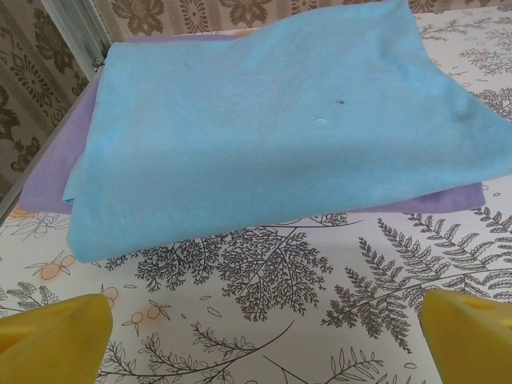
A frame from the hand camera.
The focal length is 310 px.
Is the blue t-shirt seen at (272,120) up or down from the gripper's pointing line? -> up
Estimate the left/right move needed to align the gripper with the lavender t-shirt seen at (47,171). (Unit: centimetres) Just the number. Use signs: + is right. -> -15.0
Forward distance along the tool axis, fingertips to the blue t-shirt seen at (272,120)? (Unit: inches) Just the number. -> 4.7
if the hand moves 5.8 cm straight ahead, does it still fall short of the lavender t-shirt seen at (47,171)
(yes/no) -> Yes.
